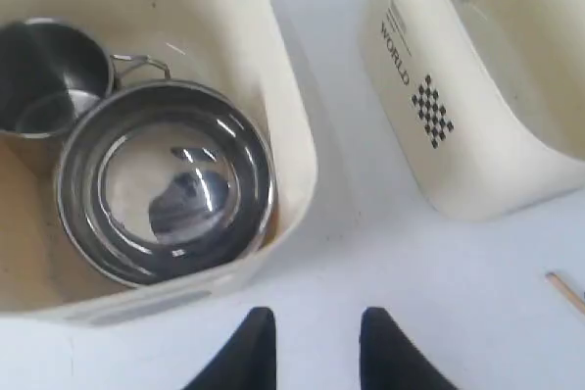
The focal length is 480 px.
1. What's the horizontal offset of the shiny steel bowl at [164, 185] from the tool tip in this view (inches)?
The sideways correction needed to align the end effector with the shiny steel bowl at [164, 185] is 3.4 inches to the left.
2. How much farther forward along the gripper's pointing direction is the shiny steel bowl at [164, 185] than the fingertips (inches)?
Measured along the approach axis, the fingertips are short of the shiny steel bowl at [164, 185] by 6.4 inches.
